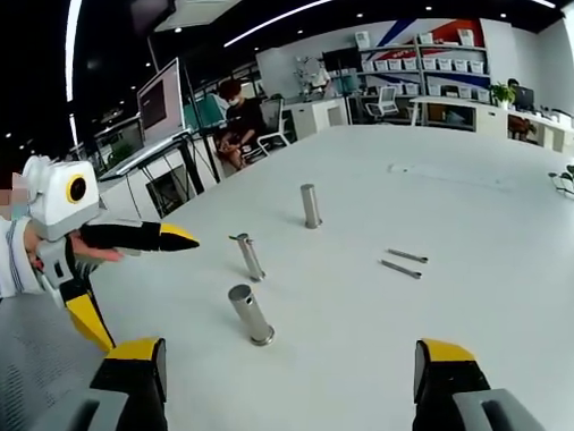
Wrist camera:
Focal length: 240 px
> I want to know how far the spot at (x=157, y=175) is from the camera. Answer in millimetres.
~1818 millimetres
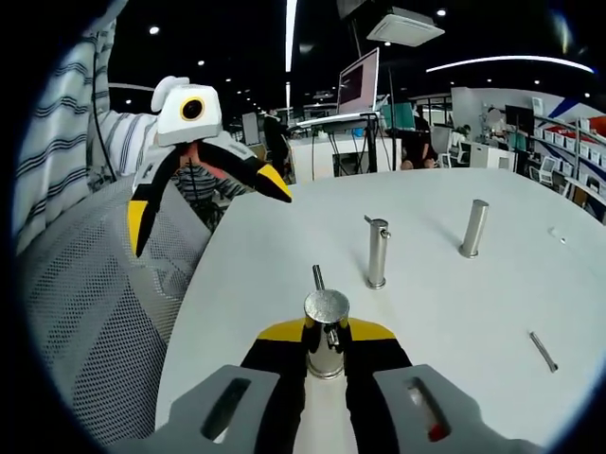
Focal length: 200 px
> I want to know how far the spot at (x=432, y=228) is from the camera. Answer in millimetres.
~244 millimetres
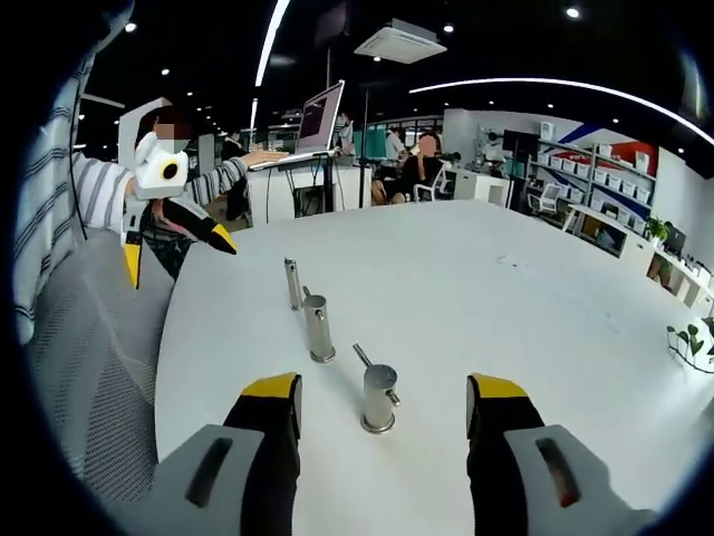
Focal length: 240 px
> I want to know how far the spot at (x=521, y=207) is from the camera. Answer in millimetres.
~3640 millimetres
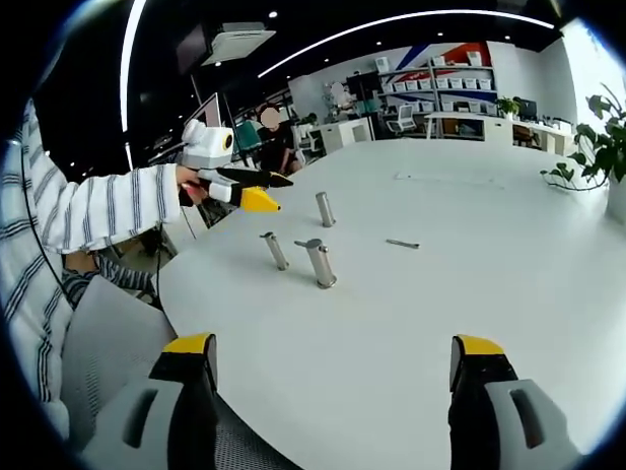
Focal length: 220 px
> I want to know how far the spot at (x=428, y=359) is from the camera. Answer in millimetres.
~148 millimetres
